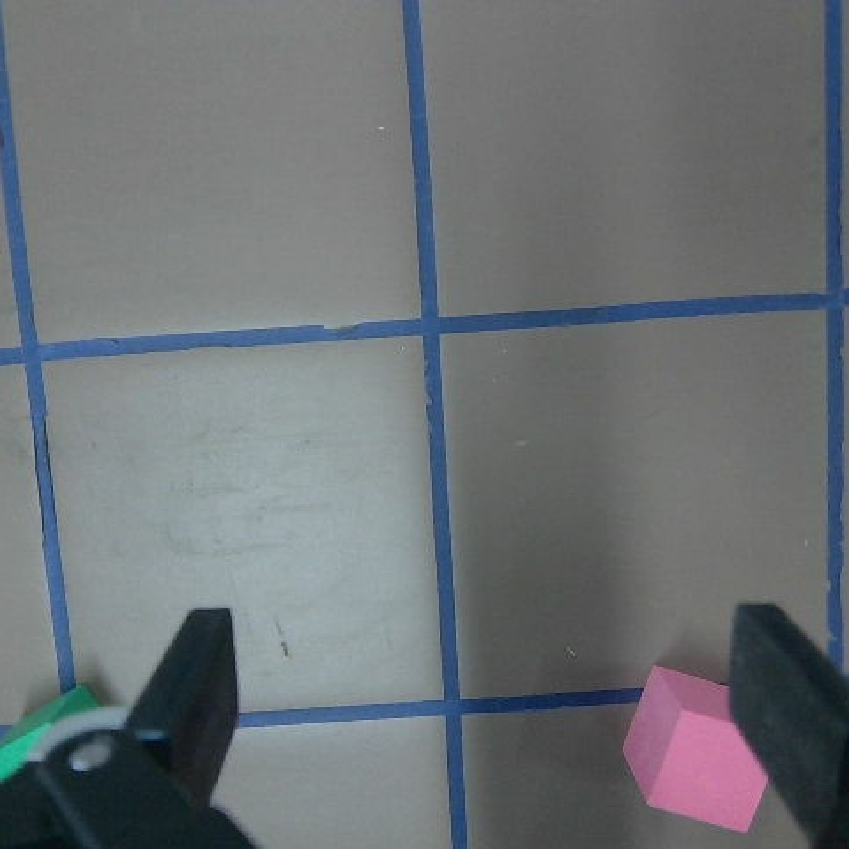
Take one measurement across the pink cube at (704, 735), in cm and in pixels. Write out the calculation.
True size ≈ 7.6 cm
Edge pixels: (681, 814), (719, 685)
Size in the image = √((719 − 681)² + (814 − 685)²) = 134 px
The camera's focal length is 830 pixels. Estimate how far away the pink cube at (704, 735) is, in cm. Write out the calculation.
Distance = focal length × true size ÷ size in the image = 830 × 7.6 ÷ 134 = 47.1 cm
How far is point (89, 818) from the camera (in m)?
0.086
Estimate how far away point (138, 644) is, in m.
0.512
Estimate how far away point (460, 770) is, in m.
0.521
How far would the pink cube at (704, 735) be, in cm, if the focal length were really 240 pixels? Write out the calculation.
Distance = focal length × true size ÷ size in the image = 240 × 7.6 ÷ 134 = 13.6 cm
